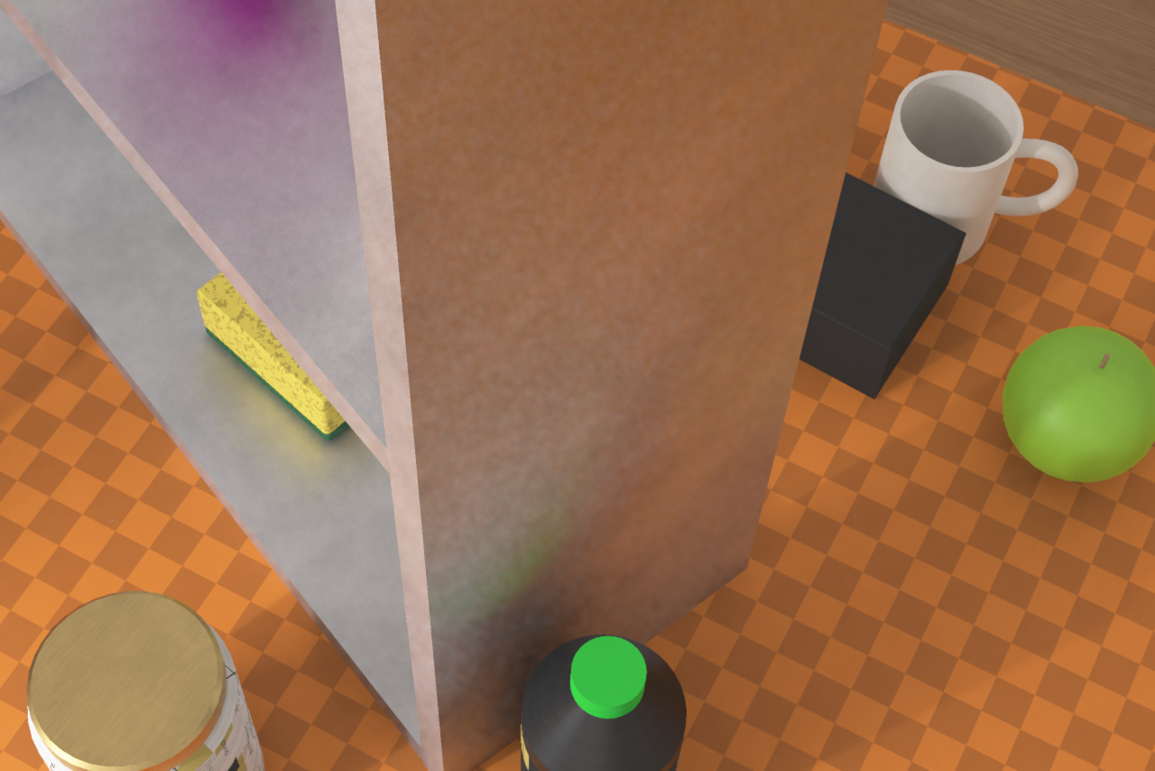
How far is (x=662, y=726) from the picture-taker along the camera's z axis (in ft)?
2.56

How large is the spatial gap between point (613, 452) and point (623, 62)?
0.23 m

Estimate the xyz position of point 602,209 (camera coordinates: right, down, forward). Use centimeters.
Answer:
(0.7, -5.2, 56.3)

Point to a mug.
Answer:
(965, 137)

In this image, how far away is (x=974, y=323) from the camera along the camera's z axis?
3.342ft

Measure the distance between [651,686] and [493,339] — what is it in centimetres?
25.0

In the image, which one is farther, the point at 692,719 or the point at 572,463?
the point at 692,719

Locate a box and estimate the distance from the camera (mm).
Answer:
(876,284), 969 mm

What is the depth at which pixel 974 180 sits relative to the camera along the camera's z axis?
0.97 m

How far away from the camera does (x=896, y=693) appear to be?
0.91 meters

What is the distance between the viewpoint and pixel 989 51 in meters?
1.92

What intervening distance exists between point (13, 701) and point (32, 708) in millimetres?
144

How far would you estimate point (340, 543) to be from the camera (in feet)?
3.02

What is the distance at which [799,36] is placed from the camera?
56.7 centimetres

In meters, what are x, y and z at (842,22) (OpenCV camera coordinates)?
(0.080, -0.110, 0.579)

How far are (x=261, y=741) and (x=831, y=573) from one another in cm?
28.7

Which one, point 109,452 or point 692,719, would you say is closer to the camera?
point 692,719

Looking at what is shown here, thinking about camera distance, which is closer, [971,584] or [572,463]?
[572,463]

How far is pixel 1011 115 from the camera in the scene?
98.8 centimetres
